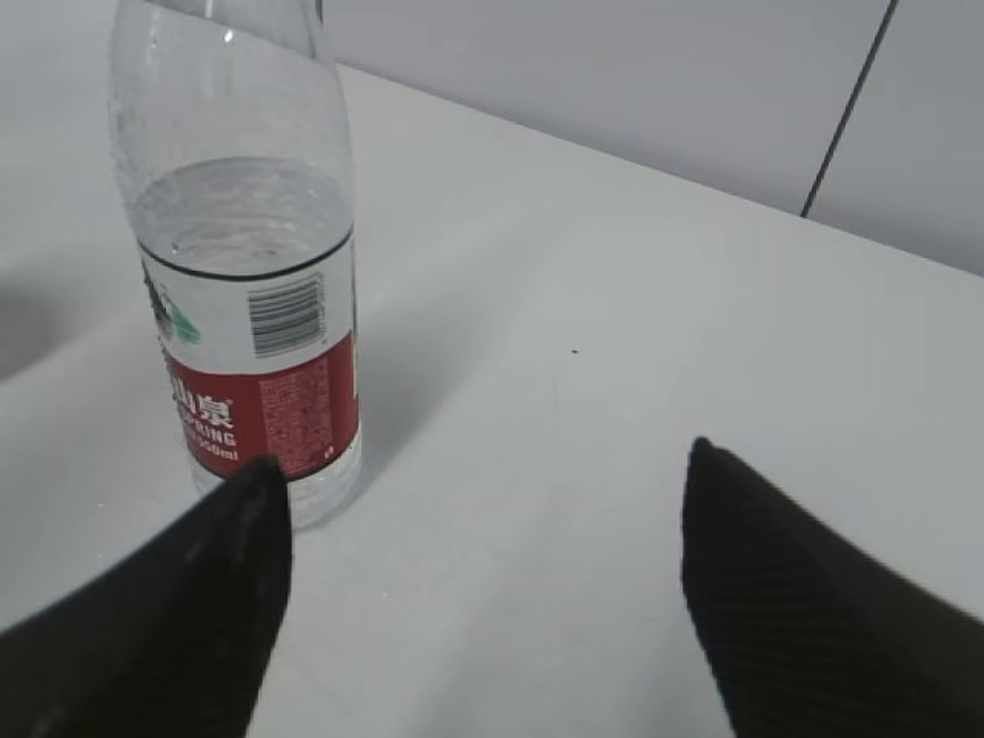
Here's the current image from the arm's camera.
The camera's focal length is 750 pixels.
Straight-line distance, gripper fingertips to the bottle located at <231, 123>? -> 12.2 centimeters.
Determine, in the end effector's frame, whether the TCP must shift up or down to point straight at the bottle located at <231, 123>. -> Up.
